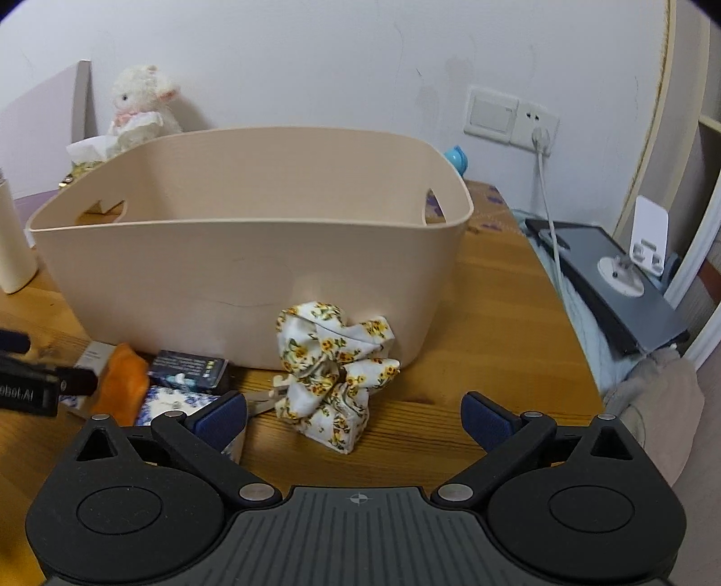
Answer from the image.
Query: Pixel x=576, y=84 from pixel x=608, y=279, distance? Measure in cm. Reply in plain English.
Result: Around 35.9 centimeters, point to point.
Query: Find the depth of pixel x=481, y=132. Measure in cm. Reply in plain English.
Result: Roughly 50.0 centimeters.
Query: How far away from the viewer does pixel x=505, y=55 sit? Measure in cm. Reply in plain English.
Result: About 39.8 centimeters from the camera.
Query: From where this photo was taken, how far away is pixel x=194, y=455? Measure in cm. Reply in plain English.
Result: It's 6.8 centimeters away.
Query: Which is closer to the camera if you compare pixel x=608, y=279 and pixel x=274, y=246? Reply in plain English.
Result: Looks like pixel x=274, y=246.
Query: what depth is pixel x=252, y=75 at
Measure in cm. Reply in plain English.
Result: 46.7 centimeters from the camera.
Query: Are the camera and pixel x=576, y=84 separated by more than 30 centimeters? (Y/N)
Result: Y
